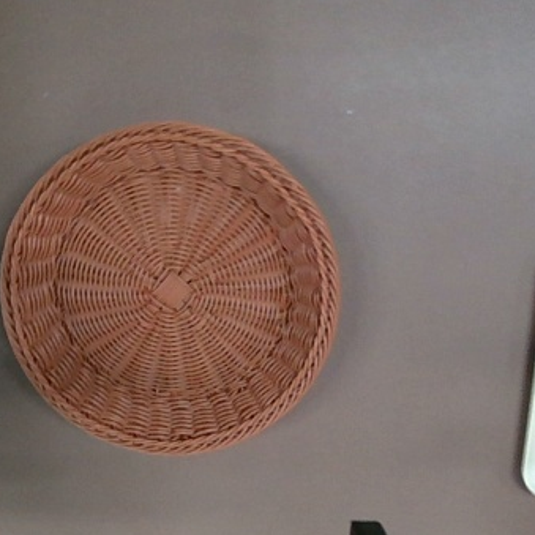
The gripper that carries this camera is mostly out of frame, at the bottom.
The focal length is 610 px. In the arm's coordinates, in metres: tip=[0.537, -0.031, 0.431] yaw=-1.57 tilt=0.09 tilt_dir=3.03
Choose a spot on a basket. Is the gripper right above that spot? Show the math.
Basket: at (169, 286)
Where the gripper would land: (208, 279)
Gap right in the image ≈ -0.036 m
Gap up in the image ≈ -0.006 m
Image right, in the arm's axes = (cos(yaw), sin(yaw)) = (cos(-1.57), sin(-1.57)) = (0.001, -1.000)
Image up, in the arm's axes = (-sin(yaw), cos(yaw)) = (1.000, 0.001)
Move = gap right × image right + gap up × image up = -0.036 × (0.001, -1.000) + (-0.006) × (1.000, 0.001) = (-0.006, 0.036) m
Goal = tip + move = (0.537, -0.031) + (-0.006, 0.036) = (0.531, 0.005) m
Length of the move = √((-0.006)² + 0.036²) = 0.036 m
Lined up (within 0.02 m)? 0.036 ≥ 0.02, so no
